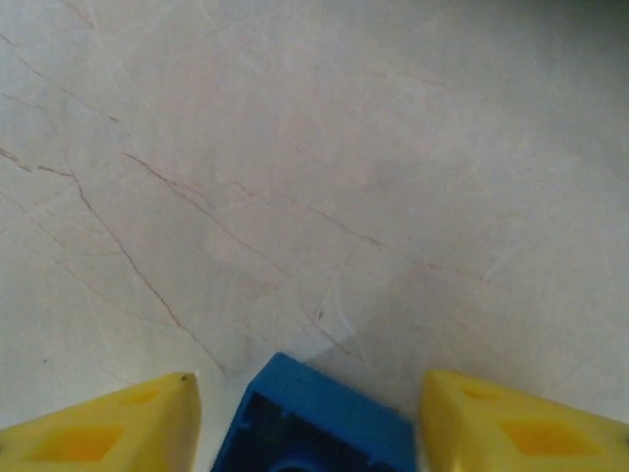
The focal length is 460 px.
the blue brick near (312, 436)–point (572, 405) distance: 51 millimetres
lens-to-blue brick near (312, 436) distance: 85 millimetres
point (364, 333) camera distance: 97 millimetres
